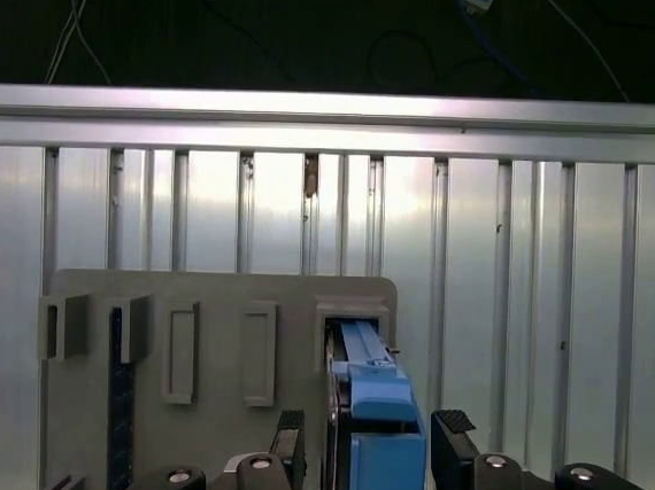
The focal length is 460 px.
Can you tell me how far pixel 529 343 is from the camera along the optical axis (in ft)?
0.912

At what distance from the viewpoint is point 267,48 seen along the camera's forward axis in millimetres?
1105

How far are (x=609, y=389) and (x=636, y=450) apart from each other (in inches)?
1.65

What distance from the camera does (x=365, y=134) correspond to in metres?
0.281

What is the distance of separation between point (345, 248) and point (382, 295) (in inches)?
1.43

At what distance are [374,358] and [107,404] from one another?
0.164 meters

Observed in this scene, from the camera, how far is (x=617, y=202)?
0.906 feet

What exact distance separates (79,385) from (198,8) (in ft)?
3.531

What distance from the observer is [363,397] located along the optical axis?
0.128 m

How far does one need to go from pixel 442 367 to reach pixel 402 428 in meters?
0.158

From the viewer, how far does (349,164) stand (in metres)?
0.281

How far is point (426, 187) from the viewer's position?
280 millimetres

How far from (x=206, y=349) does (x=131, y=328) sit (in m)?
0.043

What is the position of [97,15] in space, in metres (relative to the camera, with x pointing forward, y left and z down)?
(1.125, 0.559, -0.559)

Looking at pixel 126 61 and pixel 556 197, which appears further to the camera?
pixel 126 61

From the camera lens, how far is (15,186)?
0.283 meters

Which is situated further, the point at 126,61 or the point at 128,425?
the point at 126,61

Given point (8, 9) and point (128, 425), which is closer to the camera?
point (128, 425)

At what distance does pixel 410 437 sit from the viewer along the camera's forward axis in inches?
4.76

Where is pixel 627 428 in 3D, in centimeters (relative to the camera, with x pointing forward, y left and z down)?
(27.4, -18.7, 11.5)

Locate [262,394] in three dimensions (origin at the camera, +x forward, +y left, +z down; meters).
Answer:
(0.263, 0.037, 0.086)
